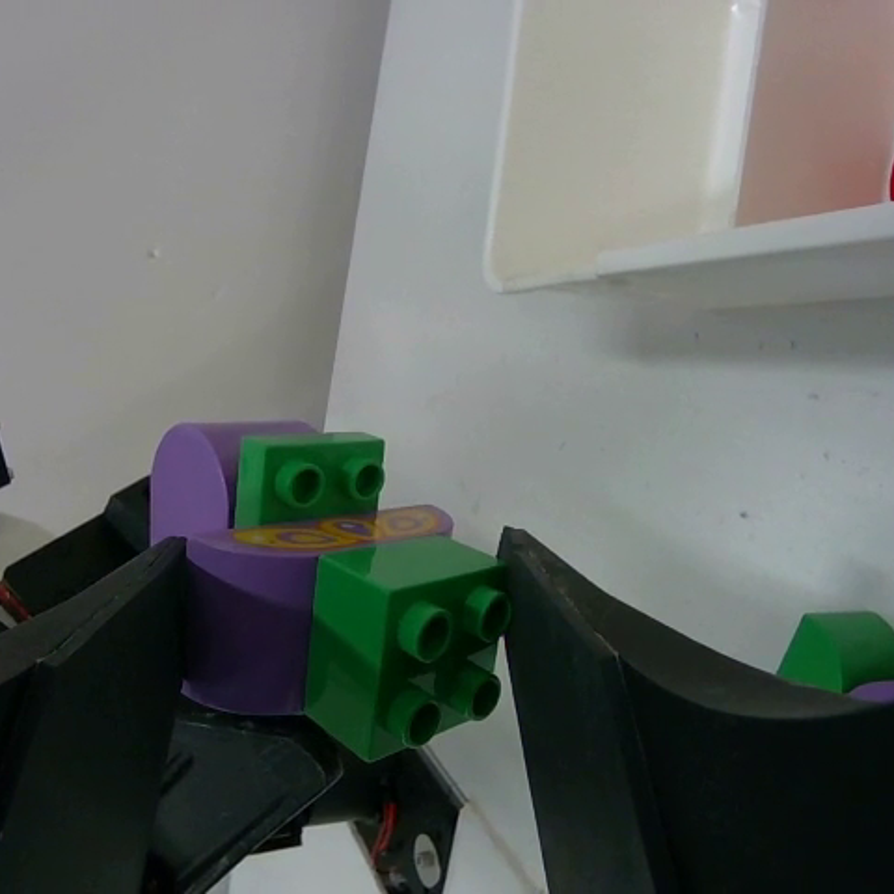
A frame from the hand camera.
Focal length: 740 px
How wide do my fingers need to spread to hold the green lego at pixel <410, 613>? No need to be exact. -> 3cm
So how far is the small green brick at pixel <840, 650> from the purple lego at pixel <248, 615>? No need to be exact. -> 17cm
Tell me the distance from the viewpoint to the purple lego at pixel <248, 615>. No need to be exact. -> 13cm
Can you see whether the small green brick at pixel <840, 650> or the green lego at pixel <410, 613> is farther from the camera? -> The small green brick
